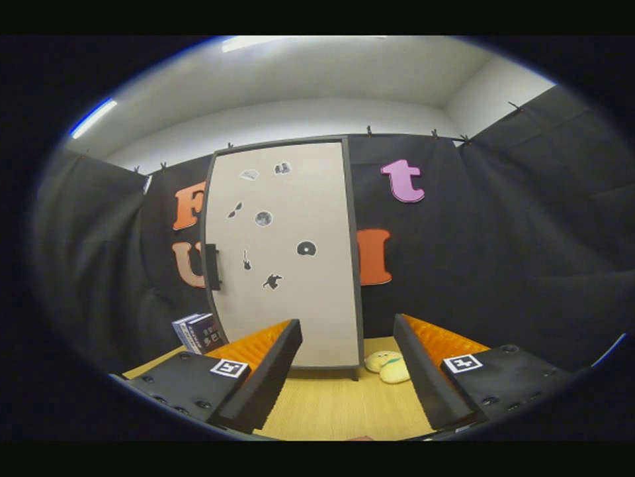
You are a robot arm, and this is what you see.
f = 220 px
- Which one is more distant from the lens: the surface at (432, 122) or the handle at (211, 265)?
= surface at (432, 122)
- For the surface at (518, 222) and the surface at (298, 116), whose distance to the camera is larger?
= surface at (298, 116)
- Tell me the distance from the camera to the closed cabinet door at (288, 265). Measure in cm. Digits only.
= 50.0
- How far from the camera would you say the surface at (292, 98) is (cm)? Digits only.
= 142.7
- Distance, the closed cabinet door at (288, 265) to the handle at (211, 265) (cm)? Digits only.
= 19.3
